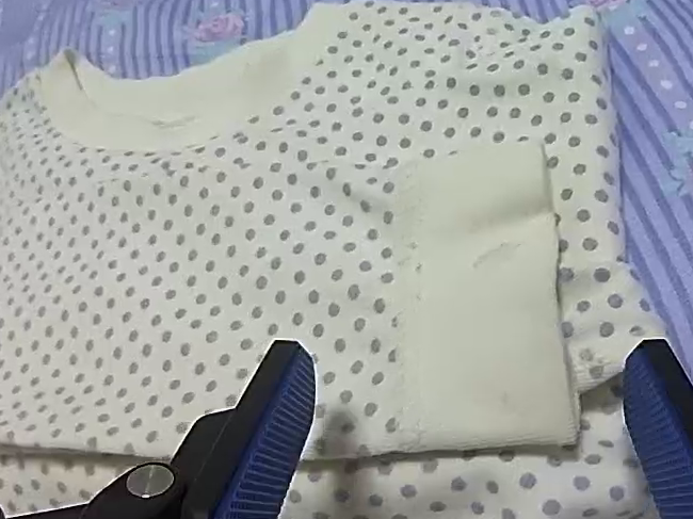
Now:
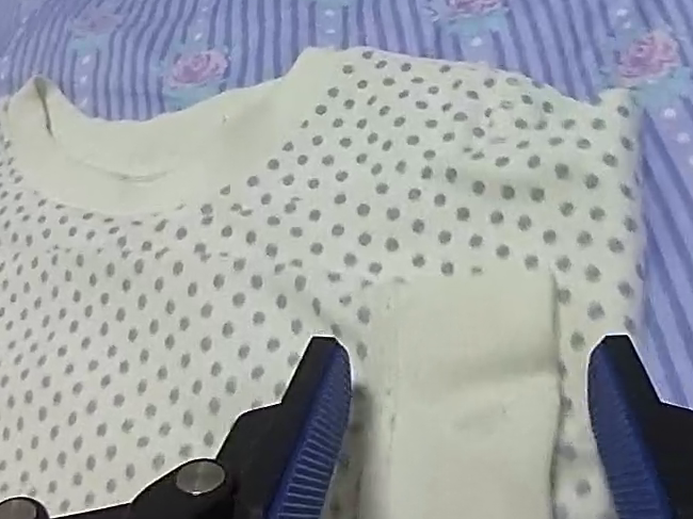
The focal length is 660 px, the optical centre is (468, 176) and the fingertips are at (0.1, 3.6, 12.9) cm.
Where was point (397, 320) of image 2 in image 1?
[416, 189]
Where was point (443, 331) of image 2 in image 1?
[455, 192]
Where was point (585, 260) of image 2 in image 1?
[568, 133]
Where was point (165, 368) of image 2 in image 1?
[213, 261]
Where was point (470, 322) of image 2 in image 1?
[477, 183]
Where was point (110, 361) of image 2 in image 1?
[160, 265]
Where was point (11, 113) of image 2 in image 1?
[43, 82]
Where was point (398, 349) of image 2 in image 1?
[419, 209]
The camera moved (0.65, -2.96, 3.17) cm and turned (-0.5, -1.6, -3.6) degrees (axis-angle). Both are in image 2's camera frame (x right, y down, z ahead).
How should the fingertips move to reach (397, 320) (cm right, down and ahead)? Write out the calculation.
In image 1: (416, 189)
Lens distortion: small
With the camera's turn undone = (416, 189) rotated by (0.5, 1.6, 3.6) degrees = (434, 181)
Disparity in y = 181 - 320 = -139 px
Pixels from centre = 181 - 176 = 5 px
Depth = (focal length · move down - pixels from centre · move ahead) / disparity = (660 · (-2.96) - 5 · 3.17) / (-139) = (-1953.6 - 15.85) / (-139) = -1969.45 / (-139) = 14.2 cm
Right of the camera = (x - centre x) · depth / focal length = (397 - 468) · 14.2 / 660 = -1.5 cm
Down from the camera = (y - centre y) · depth / focal length = (320 - 176) · 14.2 / 660 = 3.1 cm
Offset = (right, down, depth) - fingertips = (-1.5, 3.1, 14.2) - (0.1, 3.6, 12.9) = (-1.6, -0.5, 1.3) cm
Between the fingers? maybe
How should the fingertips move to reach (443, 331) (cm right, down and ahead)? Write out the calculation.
In image 1: (455, 192)
Lens distortion: small
With the camera's turn undone = (455, 192) rotated by (0.5, 1.6, 3.6) degrees = (473, 186)
Disparity in y = 186 - 331 = -145 px
Pixels from centre = 186 - 176 = 10 px
Depth = (focal length · move down - pixels from centre · move ahead) / disparity = (660 · (-2.96) - 10 · 3.17) / (-145) = (-1953.6 - 31.7) / (-145) = -1985.3 / (-145) = 13.7 cm
Right of the camera = (x - centre x) · depth / focal length = (443 - 468) · 13.7 / 660 = -0.5 cm
Down from the camera = (y - centre y) · depth / focal length = (331 - 176) · 13.7 / 660 = 3.2 cm
Offset = (right, down, depth) - fingertips = (-0.5, 3.2, 13.7) - (0.1, 3.6, 12.9) = (-0.6, -0.4, 0.8) cm
Between the fingers? maybe
